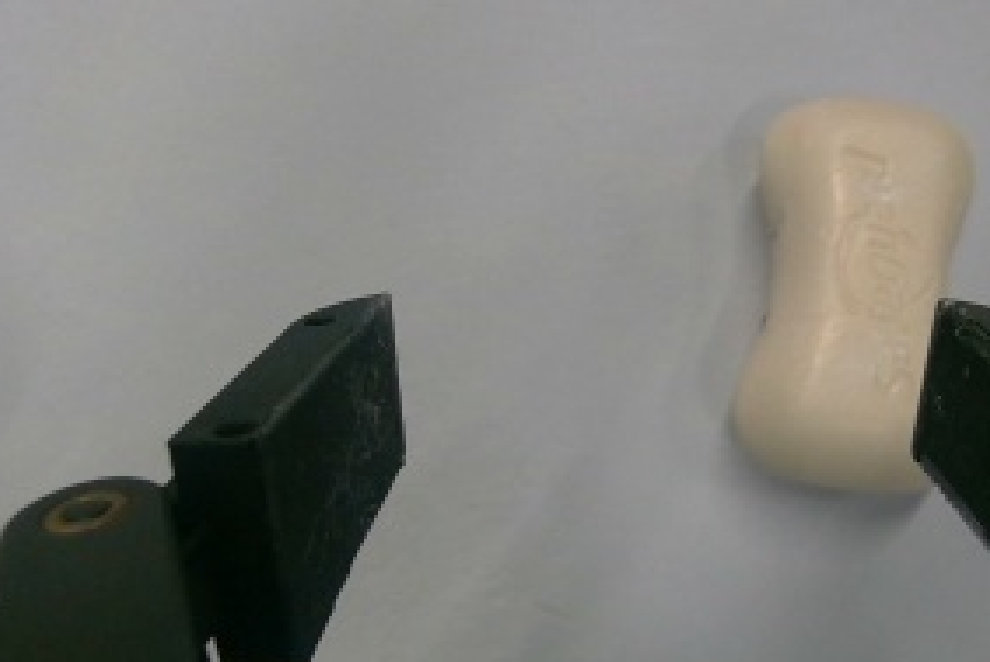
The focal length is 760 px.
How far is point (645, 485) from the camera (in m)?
0.19
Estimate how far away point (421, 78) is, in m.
0.21
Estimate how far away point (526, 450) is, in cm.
18.7
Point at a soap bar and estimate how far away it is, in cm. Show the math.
Pixel: (865, 162)
Endpoints: (831, 488), (874, 102)
Span in pixels = sqrt((874 - 831)^2 + (488 - 102)^2) = 388 px
Real span ≈ 8.9 cm
Depth = focal length * real span / span in pixels = 760 * 8.9 / 388 = 17.4 cm
